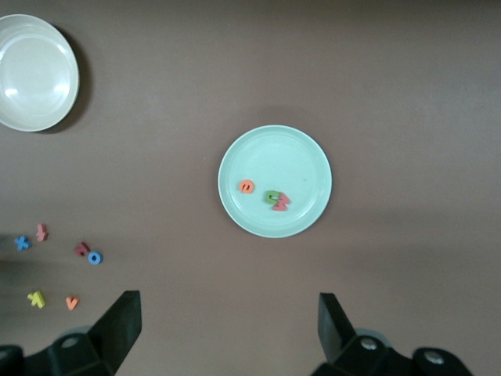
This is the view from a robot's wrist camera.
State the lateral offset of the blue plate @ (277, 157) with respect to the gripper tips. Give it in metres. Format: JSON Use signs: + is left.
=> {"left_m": -0.059}
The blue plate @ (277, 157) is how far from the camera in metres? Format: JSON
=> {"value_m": 0.544}
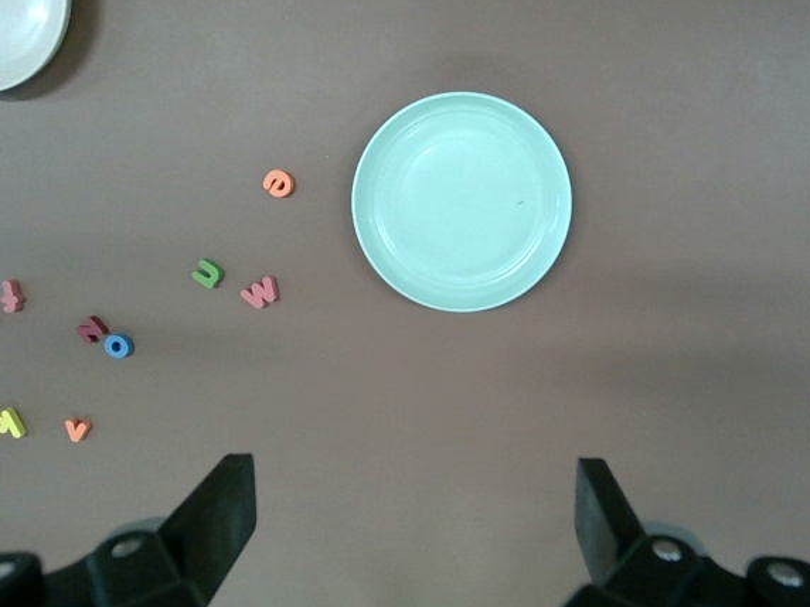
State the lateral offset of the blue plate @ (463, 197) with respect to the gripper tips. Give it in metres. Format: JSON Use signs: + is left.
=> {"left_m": -0.021}
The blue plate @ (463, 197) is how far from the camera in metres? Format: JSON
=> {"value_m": 0.513}
